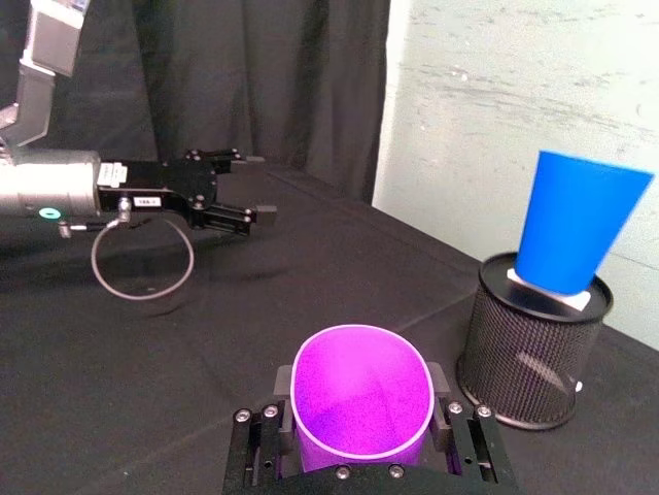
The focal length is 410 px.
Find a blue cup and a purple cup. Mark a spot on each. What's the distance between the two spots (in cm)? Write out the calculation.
Blue cup: at (584, 200), depth ≈ 22.9 cm
Purple cup: at (362, 396), depth ≈ 17.0 cm
Gap in the image plane ≈ 15.9 cm
Depth gap = 22.9 - 17.0 = 5.9 cm
Distance = √(gap in the image plane² + depth gap²) = √(15.9² + 5.9²) = 17.0 cm
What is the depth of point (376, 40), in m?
0.853
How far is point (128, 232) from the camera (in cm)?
52.6
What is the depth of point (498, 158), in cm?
76.5
